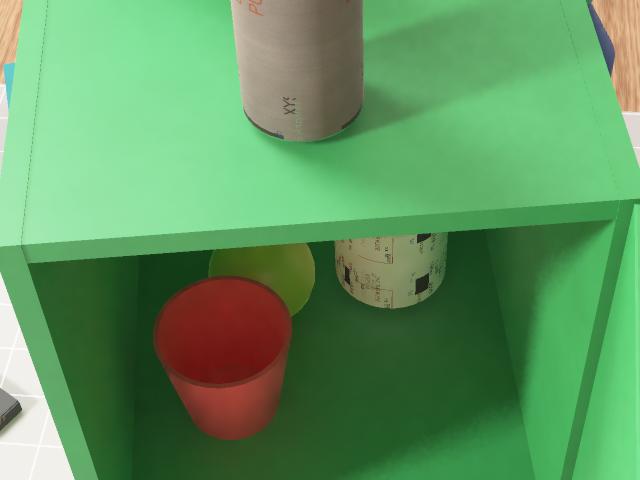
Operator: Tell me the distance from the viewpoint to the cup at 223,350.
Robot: 32.0 inches
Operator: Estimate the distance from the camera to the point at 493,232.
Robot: 33.6 inches
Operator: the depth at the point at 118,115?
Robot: 22.0 inches
